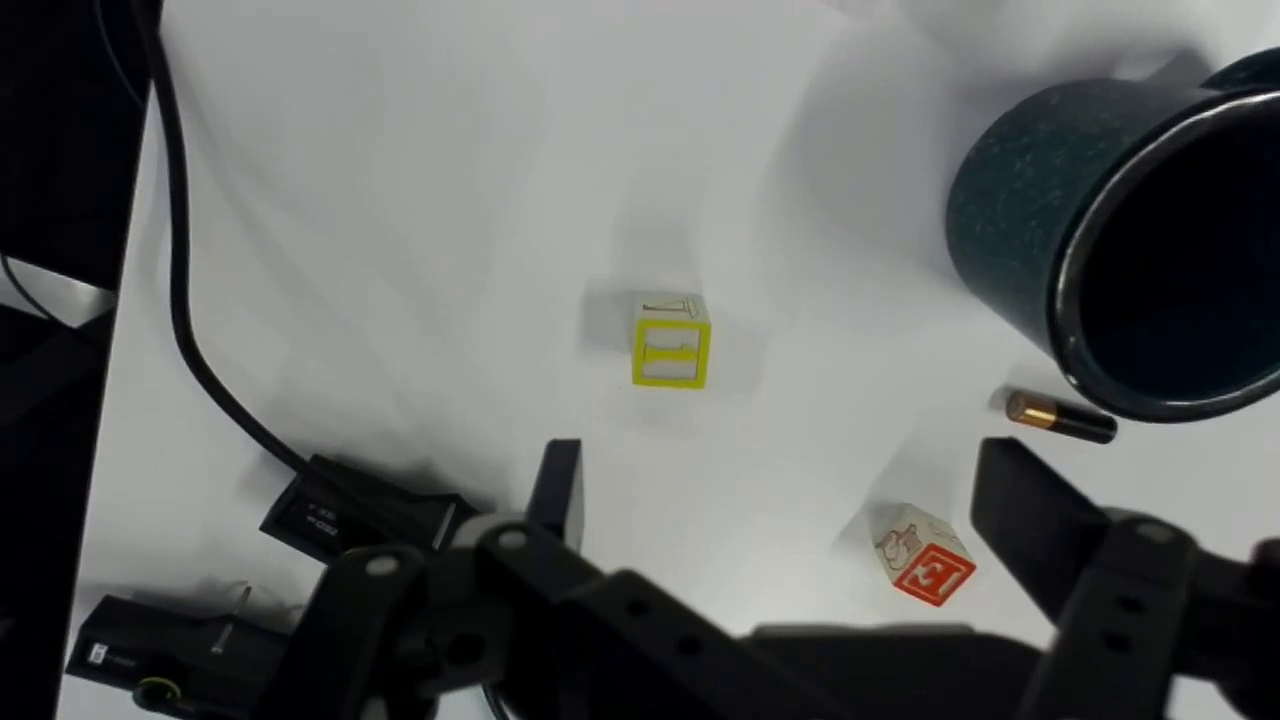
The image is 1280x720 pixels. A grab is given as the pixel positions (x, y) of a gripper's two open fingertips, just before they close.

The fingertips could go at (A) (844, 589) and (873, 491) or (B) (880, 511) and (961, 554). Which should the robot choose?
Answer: B

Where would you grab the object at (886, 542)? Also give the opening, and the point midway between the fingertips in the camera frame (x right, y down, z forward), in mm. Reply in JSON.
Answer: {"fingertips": [[876, 519], [967, 534]], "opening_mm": 48, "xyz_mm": [137, 80, 362]}

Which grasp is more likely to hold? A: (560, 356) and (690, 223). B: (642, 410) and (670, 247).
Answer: B

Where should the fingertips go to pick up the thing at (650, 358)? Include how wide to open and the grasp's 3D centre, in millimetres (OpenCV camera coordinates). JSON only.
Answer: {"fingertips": [[608, 332], [726, 336]], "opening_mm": 51, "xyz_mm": [10, -13, 313]}

